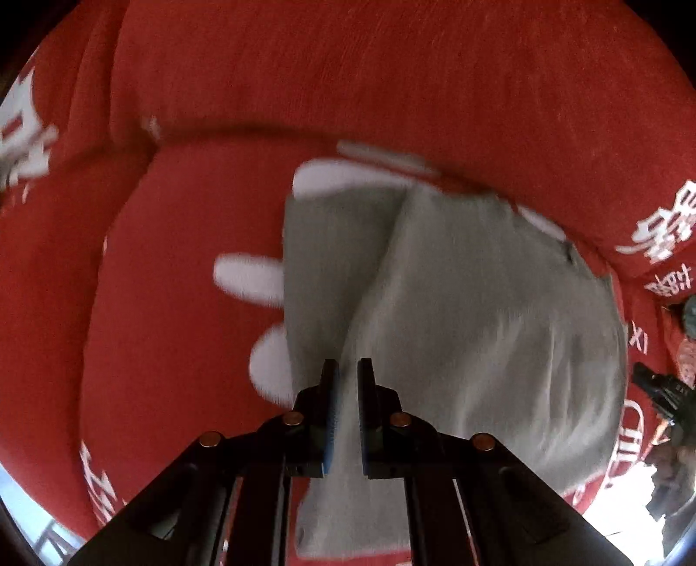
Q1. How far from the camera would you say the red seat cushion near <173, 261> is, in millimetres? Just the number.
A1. 168

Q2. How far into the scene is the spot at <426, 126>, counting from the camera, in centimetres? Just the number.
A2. 17.0

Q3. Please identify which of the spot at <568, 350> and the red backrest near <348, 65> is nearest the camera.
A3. red backrest near <348, 65>

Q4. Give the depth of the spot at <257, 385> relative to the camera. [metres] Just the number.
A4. 0.152

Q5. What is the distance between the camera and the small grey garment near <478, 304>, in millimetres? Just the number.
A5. 167

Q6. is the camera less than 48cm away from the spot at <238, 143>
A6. yep

